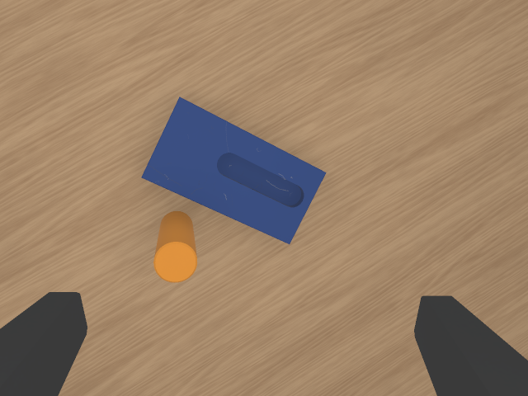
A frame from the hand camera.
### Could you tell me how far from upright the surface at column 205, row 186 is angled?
about 90°

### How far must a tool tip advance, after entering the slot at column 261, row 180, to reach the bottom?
about 0.7 centimetres

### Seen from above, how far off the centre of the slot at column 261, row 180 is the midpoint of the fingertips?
about 3.9 centimetres

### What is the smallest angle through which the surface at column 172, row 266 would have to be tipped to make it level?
about 0°

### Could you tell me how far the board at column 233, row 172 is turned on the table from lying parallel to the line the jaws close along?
about 27°

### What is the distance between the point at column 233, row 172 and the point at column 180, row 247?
about 8.4 centimetres

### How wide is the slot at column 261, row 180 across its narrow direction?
about 1.6 centimetres

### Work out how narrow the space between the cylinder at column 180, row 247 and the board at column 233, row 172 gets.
about 1.2 centimetres

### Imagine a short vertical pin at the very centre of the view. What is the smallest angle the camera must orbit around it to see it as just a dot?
about 16°

